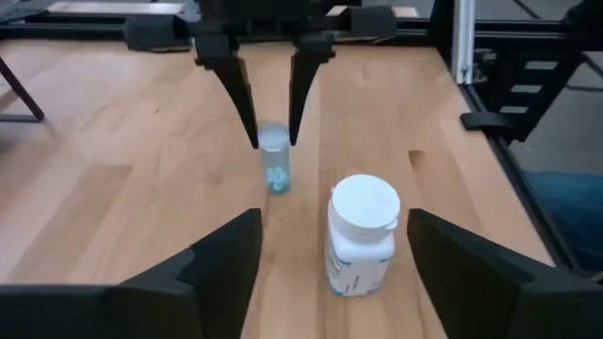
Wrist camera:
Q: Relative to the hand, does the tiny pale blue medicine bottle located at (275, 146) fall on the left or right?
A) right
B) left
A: B)
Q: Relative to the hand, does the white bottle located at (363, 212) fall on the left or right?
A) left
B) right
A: B)
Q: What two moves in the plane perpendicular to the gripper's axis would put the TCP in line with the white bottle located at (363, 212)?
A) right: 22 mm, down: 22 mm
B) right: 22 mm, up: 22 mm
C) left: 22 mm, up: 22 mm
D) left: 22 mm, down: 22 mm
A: A)
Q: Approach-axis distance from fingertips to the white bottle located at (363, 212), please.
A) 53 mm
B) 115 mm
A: A)
